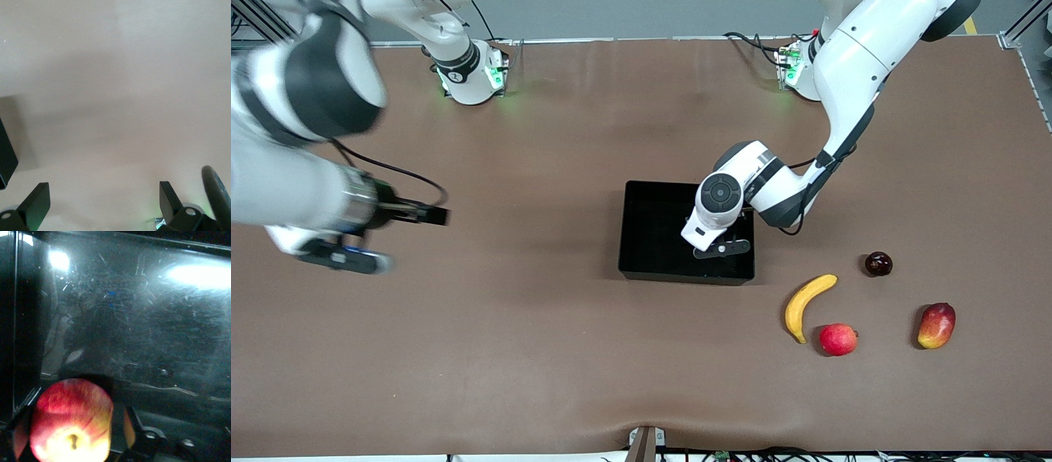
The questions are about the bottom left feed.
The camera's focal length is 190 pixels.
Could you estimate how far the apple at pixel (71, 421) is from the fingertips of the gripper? Approx. 33 mm
